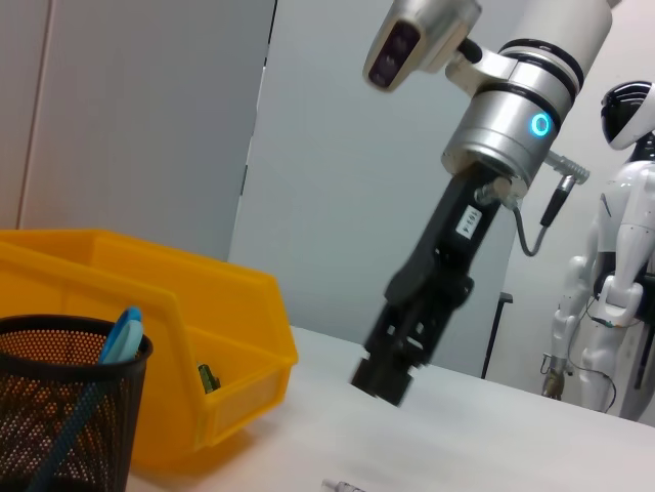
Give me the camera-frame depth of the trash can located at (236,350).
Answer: The trash can located at (236,350) lies at roughly 510mm from the camera.
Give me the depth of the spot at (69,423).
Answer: The spot at (69,423) lies at roughly 289mm from the camera.
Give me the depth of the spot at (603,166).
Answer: The spot at (603,166) lies at roughly 2487mm from the camera.
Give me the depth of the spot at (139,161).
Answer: The spot at (139,161) lies at roughly 656mm from the camera.
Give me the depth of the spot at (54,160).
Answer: The spot at (54,160) lies at roughly 539mm from the camera.
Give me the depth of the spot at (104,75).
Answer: The spot at (104,75) lies at roughly 573mm from the camera.
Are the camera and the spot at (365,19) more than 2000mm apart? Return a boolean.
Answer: false
